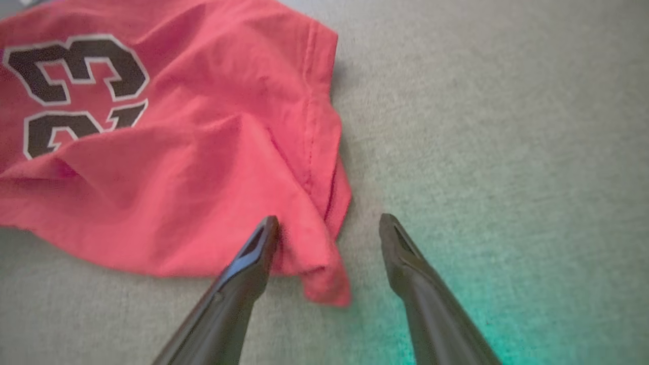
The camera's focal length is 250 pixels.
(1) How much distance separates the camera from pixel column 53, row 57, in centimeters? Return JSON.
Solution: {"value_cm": 15.6}
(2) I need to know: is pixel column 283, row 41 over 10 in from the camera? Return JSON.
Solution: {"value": false}
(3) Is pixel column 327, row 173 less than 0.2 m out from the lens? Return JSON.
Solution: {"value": true}
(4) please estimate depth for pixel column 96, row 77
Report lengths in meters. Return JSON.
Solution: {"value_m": 0.163}
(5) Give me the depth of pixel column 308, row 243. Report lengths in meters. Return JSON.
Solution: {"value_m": 0.097}
